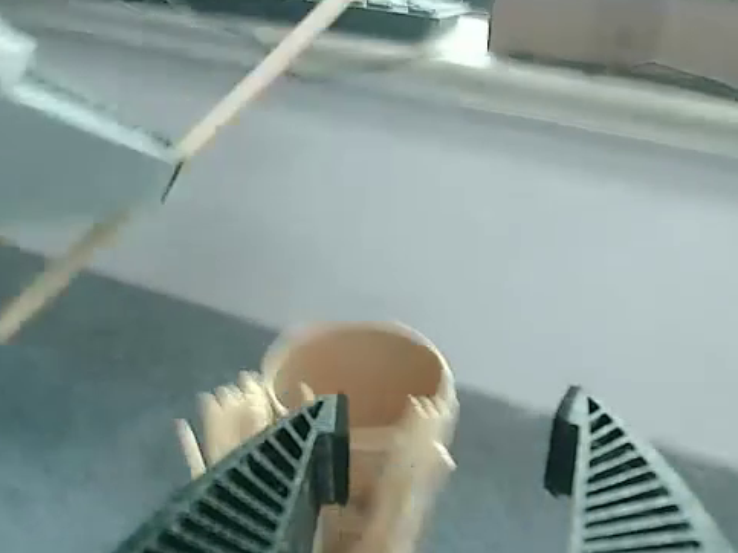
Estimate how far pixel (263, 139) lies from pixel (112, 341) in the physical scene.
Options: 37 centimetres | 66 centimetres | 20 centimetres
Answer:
20 centimetres
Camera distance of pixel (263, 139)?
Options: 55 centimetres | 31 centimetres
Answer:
55 centimetres
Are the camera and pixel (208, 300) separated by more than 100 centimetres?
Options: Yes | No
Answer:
No
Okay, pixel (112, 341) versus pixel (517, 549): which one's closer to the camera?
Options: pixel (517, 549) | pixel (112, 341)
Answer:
pixel (517, 549)
